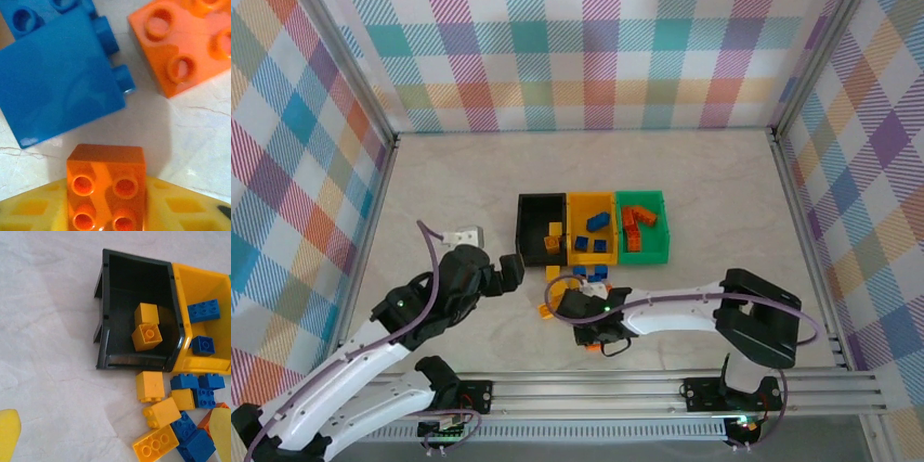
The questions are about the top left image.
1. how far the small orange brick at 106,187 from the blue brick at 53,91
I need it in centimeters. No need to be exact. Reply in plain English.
The segment joining the small orange brick at 106,187 and the blue brick at 53,91 has a length of 4 cm.
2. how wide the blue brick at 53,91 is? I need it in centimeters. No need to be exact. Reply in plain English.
The real width of the blue brick at 53,91 is roughly 3 cm.
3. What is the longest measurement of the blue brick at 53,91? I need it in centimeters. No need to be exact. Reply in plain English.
Measured along its longest side, the blue brick at 53,91 is about 5 cm.
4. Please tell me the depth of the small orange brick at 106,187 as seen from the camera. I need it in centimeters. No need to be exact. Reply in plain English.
The distance from the camera to the small orange brick at 106,187 is 7 cm.
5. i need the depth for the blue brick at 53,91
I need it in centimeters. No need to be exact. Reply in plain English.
The depth at the blue brick at 53,91 is 6 cm.
